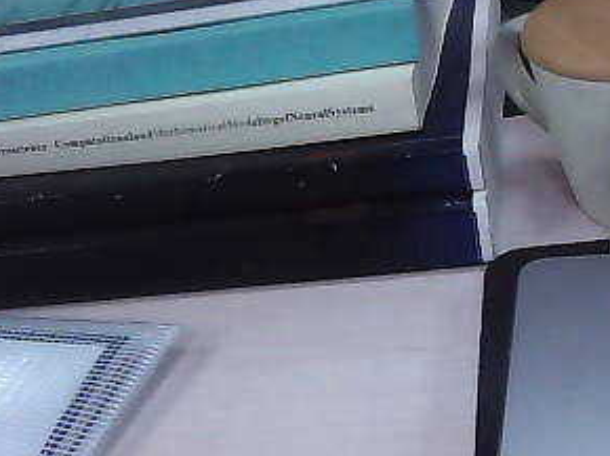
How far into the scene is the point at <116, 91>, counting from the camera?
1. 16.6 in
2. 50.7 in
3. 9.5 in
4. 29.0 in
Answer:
1
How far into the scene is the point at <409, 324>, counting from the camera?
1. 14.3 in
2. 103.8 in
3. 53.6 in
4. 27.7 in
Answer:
1
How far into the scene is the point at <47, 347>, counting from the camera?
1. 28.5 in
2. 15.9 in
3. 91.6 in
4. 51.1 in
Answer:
2
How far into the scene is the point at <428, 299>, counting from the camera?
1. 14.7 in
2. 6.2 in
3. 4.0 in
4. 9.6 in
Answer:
1
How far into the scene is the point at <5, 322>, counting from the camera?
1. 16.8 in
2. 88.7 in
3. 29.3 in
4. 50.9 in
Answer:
1
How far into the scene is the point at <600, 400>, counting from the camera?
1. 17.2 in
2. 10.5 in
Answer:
2
